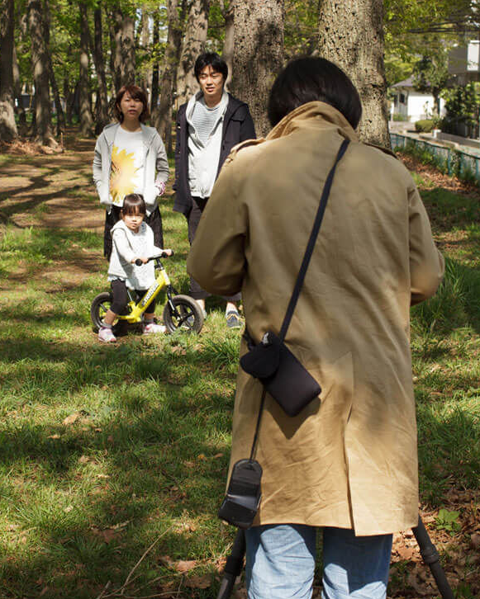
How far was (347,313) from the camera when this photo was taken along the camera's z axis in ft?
8.80

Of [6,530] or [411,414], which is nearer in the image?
[411,414]

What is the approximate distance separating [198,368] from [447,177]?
774 inches

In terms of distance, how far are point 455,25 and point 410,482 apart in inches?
924

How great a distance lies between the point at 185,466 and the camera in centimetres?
529

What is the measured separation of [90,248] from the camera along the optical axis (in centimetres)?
1278

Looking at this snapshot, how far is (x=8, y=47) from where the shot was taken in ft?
102

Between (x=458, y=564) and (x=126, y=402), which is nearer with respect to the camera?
(x=458, y=564)

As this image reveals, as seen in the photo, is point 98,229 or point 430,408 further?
point 98,229

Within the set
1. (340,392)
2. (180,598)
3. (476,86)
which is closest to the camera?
(340,392)

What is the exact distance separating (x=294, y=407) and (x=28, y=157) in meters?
28.1

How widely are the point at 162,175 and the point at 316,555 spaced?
4.69 meters

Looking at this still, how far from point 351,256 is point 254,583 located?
1.03 metres

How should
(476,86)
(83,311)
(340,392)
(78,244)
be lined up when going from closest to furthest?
1. (340,392)
2. (83,311)
3. (78,244)
4. (476,86)

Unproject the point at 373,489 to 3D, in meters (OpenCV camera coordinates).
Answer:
(0.39, 0.55, 2.69)

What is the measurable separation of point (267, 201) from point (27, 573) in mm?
2351

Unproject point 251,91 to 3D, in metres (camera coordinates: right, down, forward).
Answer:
(0.11, -1.98, 8.97)

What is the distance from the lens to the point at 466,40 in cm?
4770

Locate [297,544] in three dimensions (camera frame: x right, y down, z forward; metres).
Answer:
(0.17, 0.73, 2.75)

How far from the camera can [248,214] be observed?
2714 millimetres

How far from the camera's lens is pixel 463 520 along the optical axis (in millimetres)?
4672

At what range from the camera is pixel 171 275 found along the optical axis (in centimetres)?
1006

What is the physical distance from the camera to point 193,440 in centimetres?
563
